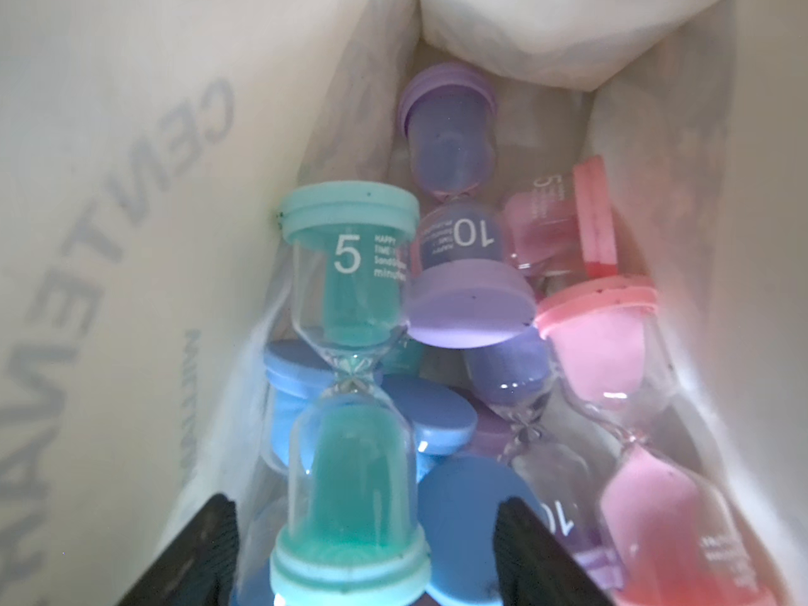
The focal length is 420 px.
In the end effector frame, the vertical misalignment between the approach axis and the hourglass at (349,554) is 1.7 centimeters down.
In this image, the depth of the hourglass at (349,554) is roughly 10.4 centimeters.
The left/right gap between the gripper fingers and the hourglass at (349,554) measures 0.7 centimeters to the left.
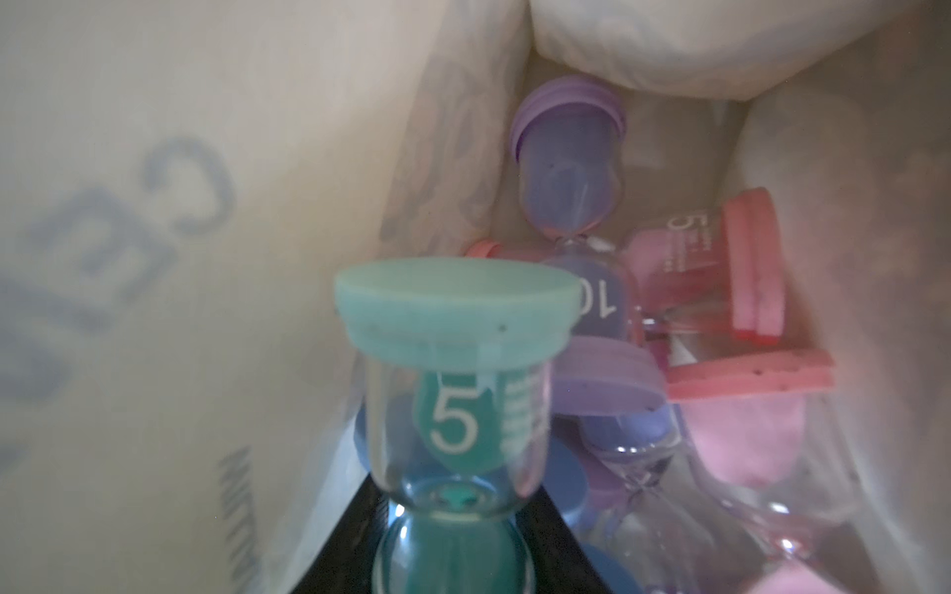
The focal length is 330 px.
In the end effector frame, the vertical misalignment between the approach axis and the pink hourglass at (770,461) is 0.9 centimeters up.
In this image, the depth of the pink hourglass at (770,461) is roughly 9.2 centimeters.
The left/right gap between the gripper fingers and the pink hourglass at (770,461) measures 8.6 centimeters to the right.
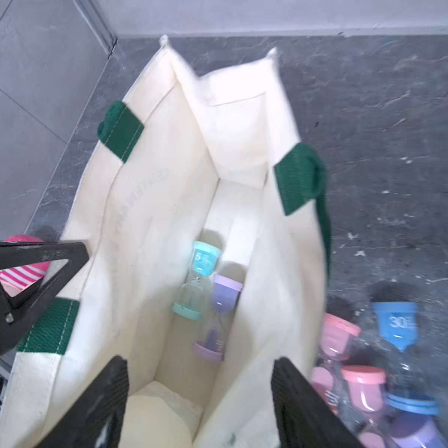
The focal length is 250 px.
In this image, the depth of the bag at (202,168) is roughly 34.2 centimeters.
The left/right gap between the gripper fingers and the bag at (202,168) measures 0.6 centimeters to the left.
